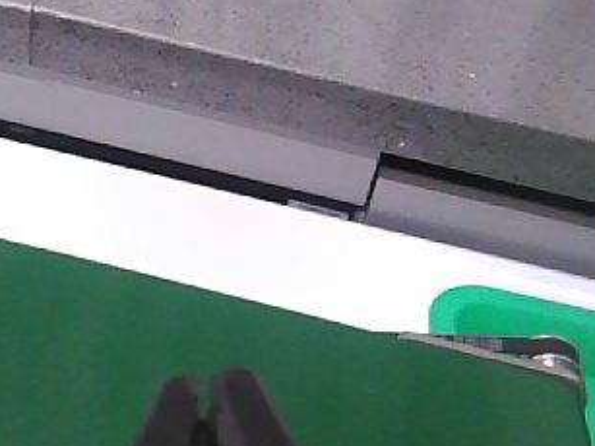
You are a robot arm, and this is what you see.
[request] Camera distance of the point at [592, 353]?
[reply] Close to 52.9 cm.
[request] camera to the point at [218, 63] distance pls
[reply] It's roughly 55.5 cm from the lens.
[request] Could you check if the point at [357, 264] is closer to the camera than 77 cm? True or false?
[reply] True.
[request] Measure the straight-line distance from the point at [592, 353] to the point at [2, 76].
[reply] About 37.8 cm apart.
